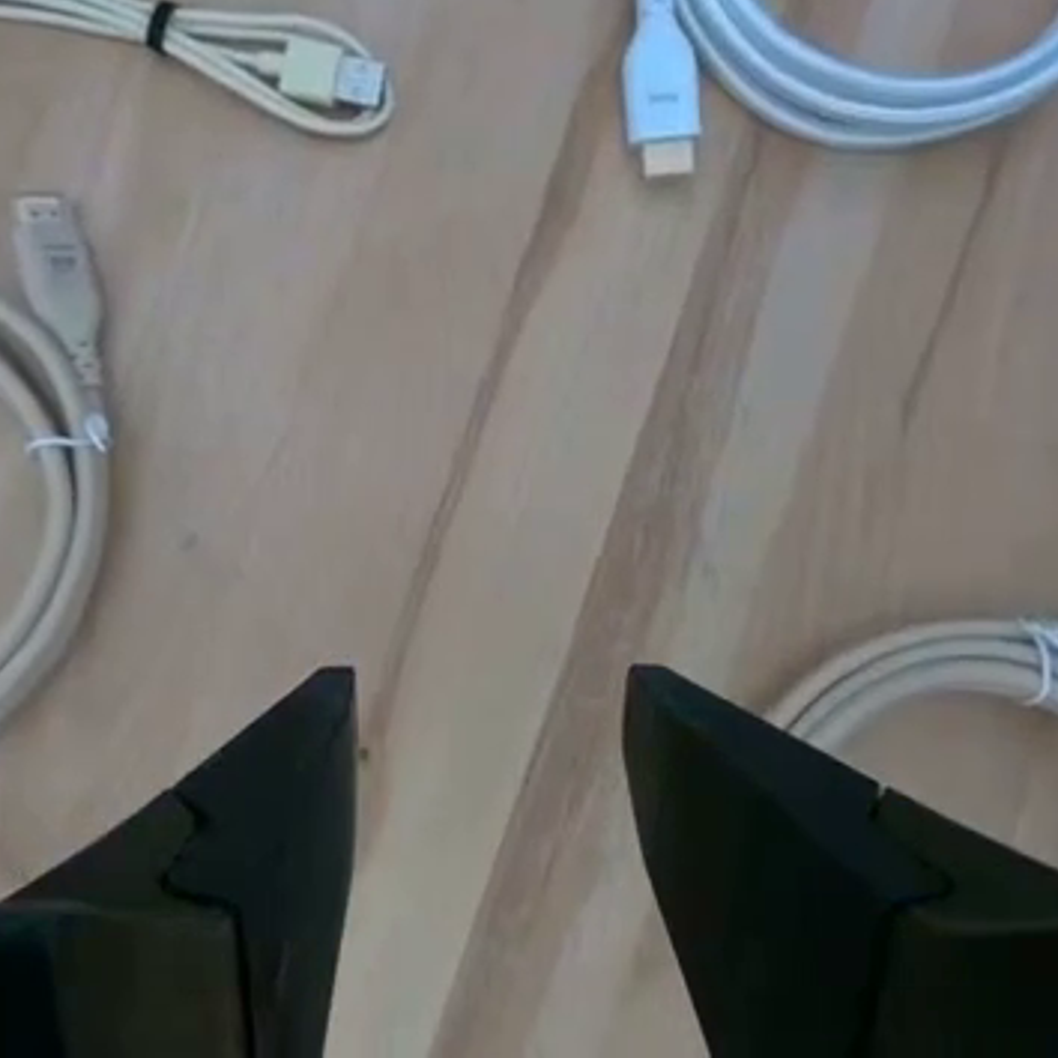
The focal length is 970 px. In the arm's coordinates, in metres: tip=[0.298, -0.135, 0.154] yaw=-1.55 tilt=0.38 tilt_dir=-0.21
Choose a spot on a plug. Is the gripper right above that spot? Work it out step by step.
Plug: at (659, 61)
Spot straight below the gripper: (384, 610)
Gap right in the image: about 0.075 m
Gap up in the image: about 0.150 m
Image right, in the arm's axes = (cos(yaw), sin(yaw)) = (cos(-1.55), sin(-1.55)) = (0.021, -1.000)
Image up, in the arm's axes = (-sin(yaw), cos(yaw)) = (1.000, 0.021)
Move = gap right * image right + gap up * image up = 0.075 * (0.021, -1.000) + 0.150 * (1.000, 0.021) = (0.152, -0.072) m
Goal = tip + move = (0.298, -0.135) + (0.152, -0.072) = (0.450, -0.207) m
Distance to move = sqrt(0.152^2 + (-0.072)^2) = 0.168 m
Lined up (within 0.02 m)? 0.168 >= 0.02, so no
